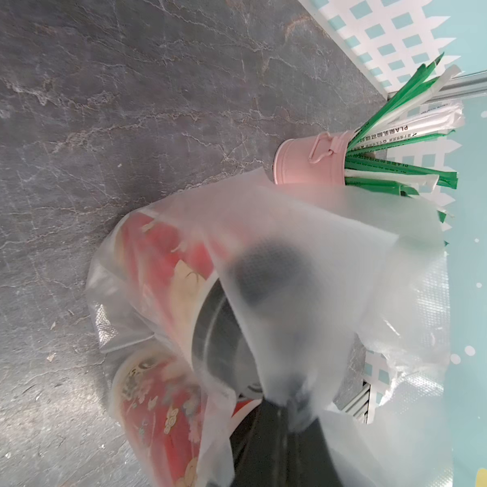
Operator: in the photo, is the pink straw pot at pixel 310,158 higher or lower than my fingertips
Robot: In the photo, the pink straw pot at pixel 310,158 appears higher than the fingertips.
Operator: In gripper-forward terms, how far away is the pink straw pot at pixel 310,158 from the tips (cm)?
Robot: It's 28.8 centimeters.
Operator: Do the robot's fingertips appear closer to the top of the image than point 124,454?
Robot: Yes.
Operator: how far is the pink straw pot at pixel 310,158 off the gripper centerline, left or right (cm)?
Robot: Looks like 3.4 centimeters to the right.
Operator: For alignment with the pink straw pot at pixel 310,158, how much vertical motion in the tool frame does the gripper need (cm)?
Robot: Estimate: 1.5 centimeters up.
